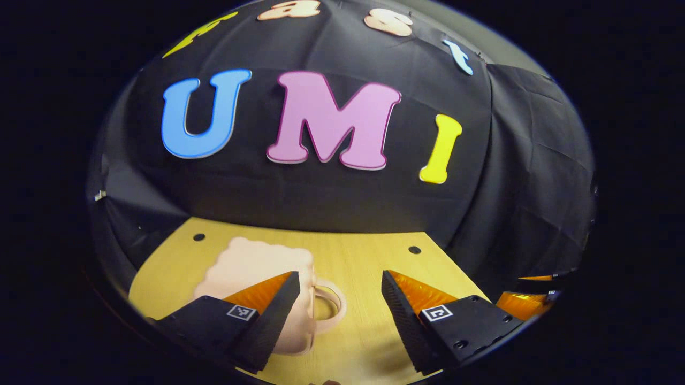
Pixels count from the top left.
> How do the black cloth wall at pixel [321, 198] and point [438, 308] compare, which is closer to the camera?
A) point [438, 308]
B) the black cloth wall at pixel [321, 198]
A) point [438, 308]
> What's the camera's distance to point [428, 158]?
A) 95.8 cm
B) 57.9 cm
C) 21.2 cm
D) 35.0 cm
B) 57.9 cm
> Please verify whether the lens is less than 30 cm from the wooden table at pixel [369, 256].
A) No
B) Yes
A) No
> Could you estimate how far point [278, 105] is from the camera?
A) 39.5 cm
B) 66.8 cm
A) 39.5 cm
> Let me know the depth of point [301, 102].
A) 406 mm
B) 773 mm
A) 406 mm
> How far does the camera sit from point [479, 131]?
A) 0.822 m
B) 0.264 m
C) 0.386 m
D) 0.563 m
D) 0.563 m
